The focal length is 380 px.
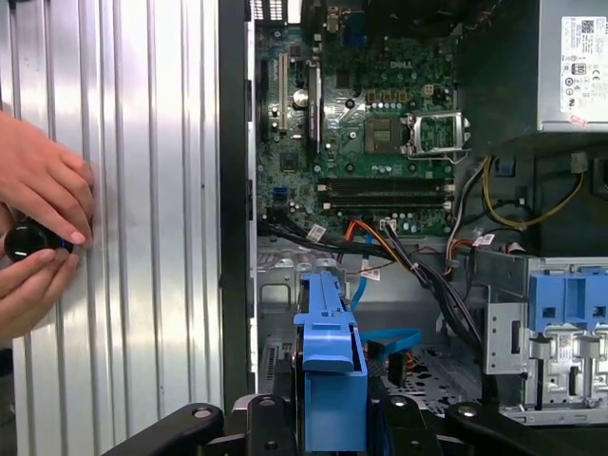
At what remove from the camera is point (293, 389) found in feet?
0.43

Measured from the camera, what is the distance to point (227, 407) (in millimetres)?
292

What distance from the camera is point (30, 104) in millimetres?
444

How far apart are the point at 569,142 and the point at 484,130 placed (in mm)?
77

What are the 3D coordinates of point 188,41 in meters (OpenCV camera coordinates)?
(-0.135, -0.228, 0.447)

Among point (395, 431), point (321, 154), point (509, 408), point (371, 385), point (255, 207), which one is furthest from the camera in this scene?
point (321, 154)

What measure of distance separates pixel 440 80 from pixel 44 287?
50.3 centimetres

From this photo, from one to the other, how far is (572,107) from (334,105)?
232mm

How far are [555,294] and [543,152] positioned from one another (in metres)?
0.20

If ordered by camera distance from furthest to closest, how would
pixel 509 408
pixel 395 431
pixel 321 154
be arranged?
pixel 321 154
pixel 509 408
pixel 395 431

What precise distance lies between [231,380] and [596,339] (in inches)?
12.04

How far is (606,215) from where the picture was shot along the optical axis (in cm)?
36.5

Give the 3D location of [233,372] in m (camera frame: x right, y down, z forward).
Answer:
(-0.053, 0.109, 0.292)

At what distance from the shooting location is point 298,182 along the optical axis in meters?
0.44

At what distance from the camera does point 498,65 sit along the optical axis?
0.37 m

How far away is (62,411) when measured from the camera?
1.523ft

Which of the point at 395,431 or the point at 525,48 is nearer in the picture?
the point at 395,431

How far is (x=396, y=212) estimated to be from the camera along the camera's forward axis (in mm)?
444

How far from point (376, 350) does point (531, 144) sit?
0.27m

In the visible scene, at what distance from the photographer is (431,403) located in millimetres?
350

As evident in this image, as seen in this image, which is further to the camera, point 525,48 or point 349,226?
point 349,226

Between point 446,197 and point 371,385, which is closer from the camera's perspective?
point 371,385

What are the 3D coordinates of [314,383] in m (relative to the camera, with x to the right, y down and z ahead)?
(0.004, 0.051, 0.126)
